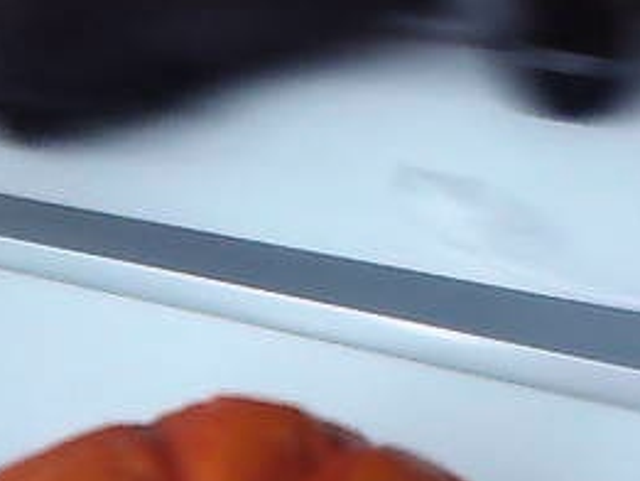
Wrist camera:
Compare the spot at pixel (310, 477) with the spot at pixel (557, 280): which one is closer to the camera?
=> the spot at pixel (310, 477)
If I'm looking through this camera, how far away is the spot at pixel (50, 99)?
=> 30.7cm
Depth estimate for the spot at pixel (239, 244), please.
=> 26.7cm
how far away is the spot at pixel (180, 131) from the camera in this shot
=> 31.9cm
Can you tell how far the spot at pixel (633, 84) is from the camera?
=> 29.3cm
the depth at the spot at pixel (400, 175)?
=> 28.5cm
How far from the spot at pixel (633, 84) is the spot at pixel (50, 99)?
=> 15.6cm
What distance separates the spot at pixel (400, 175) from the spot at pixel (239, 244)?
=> 4.7cm
